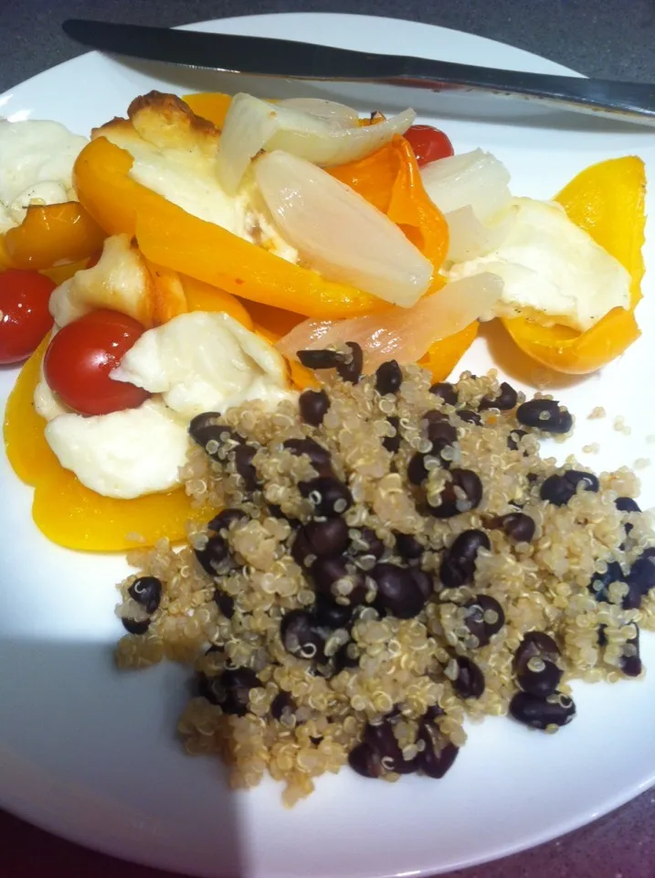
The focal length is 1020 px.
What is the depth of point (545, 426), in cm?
26.1
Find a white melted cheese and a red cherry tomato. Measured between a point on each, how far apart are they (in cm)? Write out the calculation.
White melted cheese: at (202, 190), depth ≈ 26.3 cm
Red cherry tomato: at (93, 363), depth ≈ 25.2 cm
Gap in the image plane ≈ 5.2 cm
Depth gap = 26.3 - 25.2 = 1.1 cm
Distance = √(gap in the image plane² + depth gap²) = √(5.2² + 1.1²) = 5.3 cm
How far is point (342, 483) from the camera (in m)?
0.23
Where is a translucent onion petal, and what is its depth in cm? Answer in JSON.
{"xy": [402, 323], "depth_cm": 26.5}
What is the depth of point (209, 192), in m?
0.26
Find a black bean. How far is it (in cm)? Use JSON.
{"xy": [542, 710], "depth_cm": 22.7}
